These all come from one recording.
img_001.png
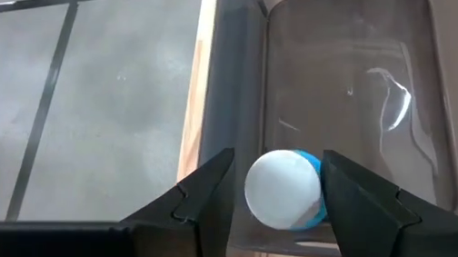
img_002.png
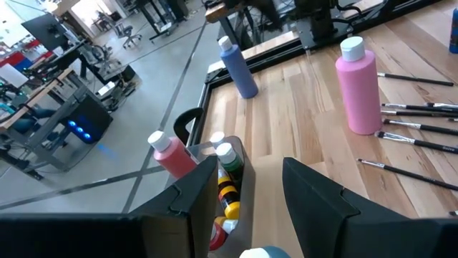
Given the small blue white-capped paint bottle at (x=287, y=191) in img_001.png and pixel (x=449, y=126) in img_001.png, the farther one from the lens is pixel (x=449, y=126) in img_001.png.
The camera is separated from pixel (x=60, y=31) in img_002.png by 356 cm.
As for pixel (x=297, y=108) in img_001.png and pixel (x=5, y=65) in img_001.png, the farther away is pixel (x=5, y=65) in img_001.png.
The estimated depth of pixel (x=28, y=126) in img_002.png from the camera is 282 cm.
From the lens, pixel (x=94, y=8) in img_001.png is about 162 cm away.
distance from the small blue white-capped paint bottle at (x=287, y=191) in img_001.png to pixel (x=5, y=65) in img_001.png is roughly 211 cm
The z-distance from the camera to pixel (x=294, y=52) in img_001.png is 23 cm.
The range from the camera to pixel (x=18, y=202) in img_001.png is 142 cm.
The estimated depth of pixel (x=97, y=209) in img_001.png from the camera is 126 cm.
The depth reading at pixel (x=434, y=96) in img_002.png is 38 cm.
